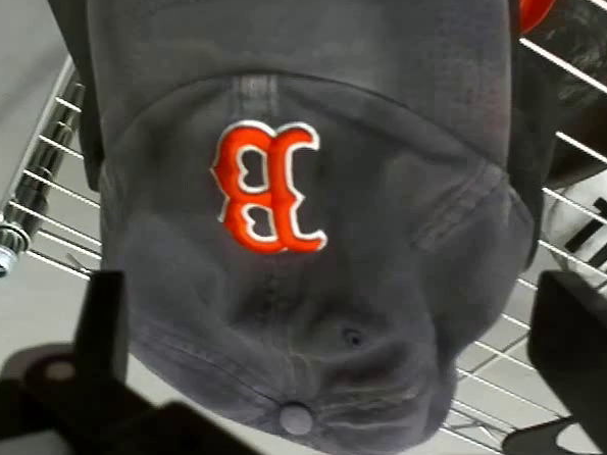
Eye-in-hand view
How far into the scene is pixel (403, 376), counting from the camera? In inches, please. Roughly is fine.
Around 12in
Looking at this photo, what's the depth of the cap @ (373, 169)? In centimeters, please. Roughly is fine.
Around 28cm
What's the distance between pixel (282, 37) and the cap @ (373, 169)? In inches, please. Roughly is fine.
Around 2in
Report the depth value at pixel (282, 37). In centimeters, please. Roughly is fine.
Around 26cm
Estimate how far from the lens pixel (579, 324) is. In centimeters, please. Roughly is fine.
Around 15cm
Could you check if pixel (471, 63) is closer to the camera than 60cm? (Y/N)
Y
